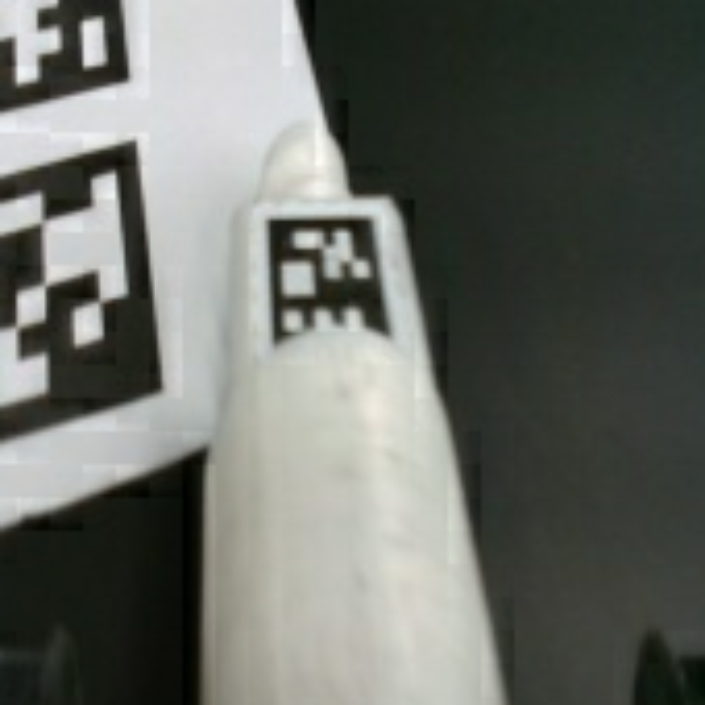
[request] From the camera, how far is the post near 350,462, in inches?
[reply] 3.4 inches.
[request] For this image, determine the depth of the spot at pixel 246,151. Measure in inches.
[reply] 6.6 inches.
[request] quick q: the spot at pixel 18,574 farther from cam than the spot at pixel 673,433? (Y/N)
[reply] N.
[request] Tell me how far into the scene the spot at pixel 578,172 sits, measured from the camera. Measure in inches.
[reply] 6.9 inches.
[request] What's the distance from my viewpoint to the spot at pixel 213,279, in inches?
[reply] 6.0 inches.
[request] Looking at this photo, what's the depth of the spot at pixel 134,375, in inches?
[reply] 5.5 inches.
